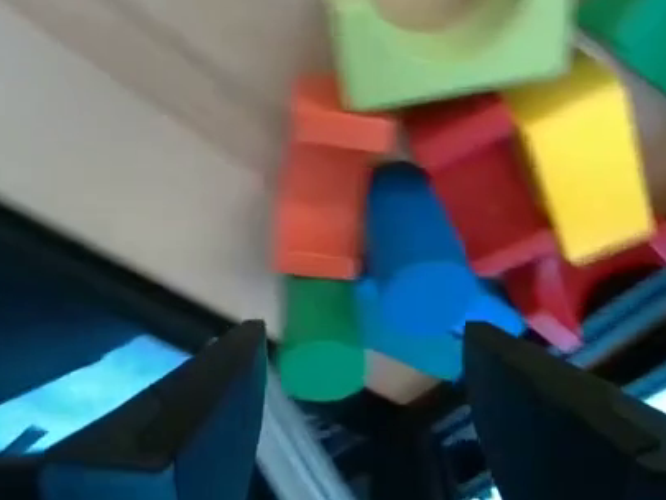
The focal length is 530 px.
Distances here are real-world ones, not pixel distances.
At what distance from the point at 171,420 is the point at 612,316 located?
21.1 cm

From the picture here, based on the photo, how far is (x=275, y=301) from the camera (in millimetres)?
234

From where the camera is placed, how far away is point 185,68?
16.8 centimetres

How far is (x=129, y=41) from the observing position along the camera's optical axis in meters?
0.162

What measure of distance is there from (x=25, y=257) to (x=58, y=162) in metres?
0.047

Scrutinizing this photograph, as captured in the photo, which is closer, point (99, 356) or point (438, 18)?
point (438, 18)

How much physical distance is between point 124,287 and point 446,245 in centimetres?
13.2

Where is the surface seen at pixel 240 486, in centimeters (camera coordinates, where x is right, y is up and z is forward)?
(-1.4, -3.7, 8.2)

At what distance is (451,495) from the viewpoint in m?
0.248

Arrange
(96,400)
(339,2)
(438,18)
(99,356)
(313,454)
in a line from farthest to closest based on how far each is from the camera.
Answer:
(96,400) > (99,356) > (313,454) > (438,18) > (339,2)

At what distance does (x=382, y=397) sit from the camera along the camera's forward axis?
277mm

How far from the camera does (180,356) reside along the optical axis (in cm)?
24.9

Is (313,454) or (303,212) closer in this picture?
(303,212)

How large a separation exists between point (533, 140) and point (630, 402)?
0.344 feet

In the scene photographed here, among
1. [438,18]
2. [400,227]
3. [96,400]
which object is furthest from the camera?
[96,400]

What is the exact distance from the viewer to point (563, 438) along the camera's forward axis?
0.244ft

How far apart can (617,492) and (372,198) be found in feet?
0.462

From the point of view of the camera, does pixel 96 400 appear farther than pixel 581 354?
Yes

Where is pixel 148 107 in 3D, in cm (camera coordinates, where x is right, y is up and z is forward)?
(-6.1, 4.7, 17.6)

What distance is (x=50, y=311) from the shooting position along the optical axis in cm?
22.9

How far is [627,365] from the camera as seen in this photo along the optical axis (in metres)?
0.252

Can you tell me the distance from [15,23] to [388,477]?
239mm

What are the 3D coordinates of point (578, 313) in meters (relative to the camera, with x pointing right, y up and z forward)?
(0.102, -0.027, 0.225)
